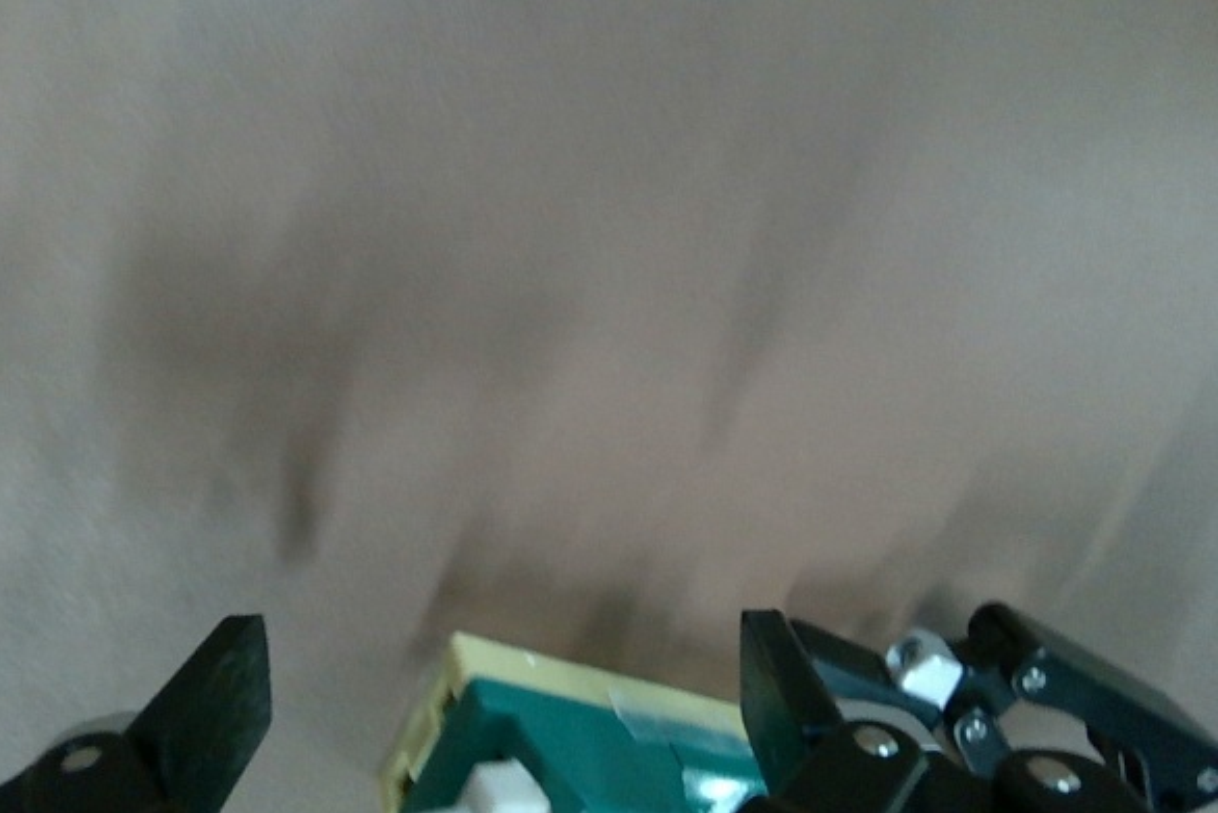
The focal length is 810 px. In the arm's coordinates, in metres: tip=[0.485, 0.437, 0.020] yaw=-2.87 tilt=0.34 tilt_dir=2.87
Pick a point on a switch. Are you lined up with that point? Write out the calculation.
Switch: pixel (574, 757)
Going straight down, the gripper lands at: (481, 566)
Gap right in the picture ≈ 0.011 m
Gap up in the picture ≈ -0.026 m
Picture right, in the arm's axes = (cos(yaw), sin(yaw)) = (cos(-2.87), sin(-2.87)) = (-0.963, -0.268)
Picture up, in the arm's axes = (-sin(yaw), cos(yaw)) = (0.268, -0.963)
Move = gap right * picture right + gap up * picture up = 0.011 * (-0.963, -0.268) + (-0.026) * (0.268, -0.963) = (-0.018, 0.022) m
New position = tip + move = (0.485, 0.437) + (-0.018, 0.022) = (0.467, 0.459) m
Length of the move = sqrt((-0.018)^2 + 0.022^2) = 0.028 m
Lined up (within 0.02 m)? 0.028 >= 0.02, so no
